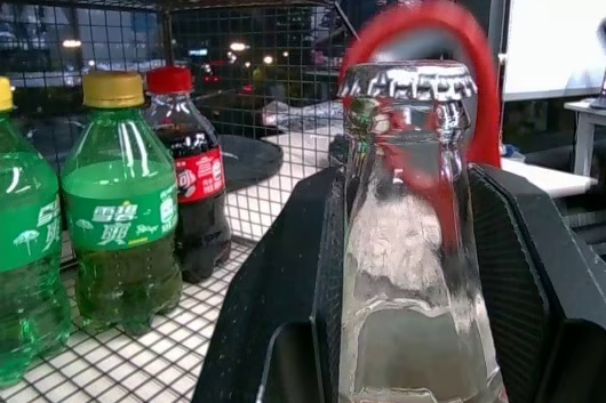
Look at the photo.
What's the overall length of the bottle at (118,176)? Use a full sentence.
The estimate for the length of the bottle at (118,176) is 15.8 cm.
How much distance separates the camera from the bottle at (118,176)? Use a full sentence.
Looking through the camera, the bottle at (118,176) is about 25.4 cm away.
